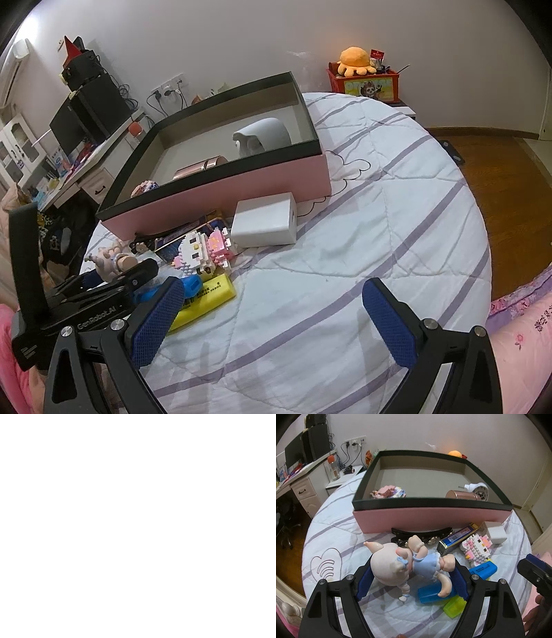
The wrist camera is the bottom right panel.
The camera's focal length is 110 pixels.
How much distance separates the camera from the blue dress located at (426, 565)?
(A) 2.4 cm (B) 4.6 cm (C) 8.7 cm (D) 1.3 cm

(C) 8.7 cm

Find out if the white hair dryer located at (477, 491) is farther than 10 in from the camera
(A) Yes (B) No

(B) No

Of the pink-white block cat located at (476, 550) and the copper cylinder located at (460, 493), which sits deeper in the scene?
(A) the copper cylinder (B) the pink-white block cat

(A) the copper cylinder

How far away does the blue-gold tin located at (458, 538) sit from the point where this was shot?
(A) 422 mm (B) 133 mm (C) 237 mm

(B) 133 mm

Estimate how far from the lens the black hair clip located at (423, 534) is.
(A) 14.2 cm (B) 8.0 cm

(A) 14.2 cm

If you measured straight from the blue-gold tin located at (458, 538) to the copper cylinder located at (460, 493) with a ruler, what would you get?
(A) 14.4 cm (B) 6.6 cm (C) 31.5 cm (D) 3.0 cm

(B) 6.6 cm

